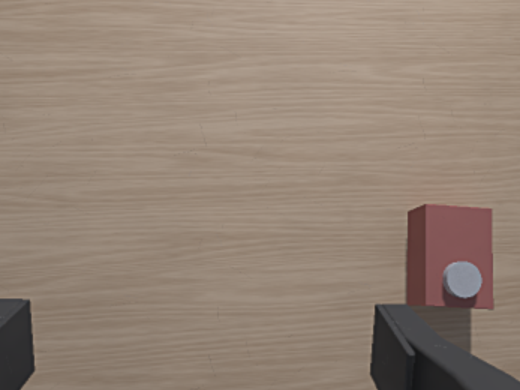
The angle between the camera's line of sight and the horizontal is 78°.
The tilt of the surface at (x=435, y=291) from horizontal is 1°.
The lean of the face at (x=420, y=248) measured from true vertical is 2°.
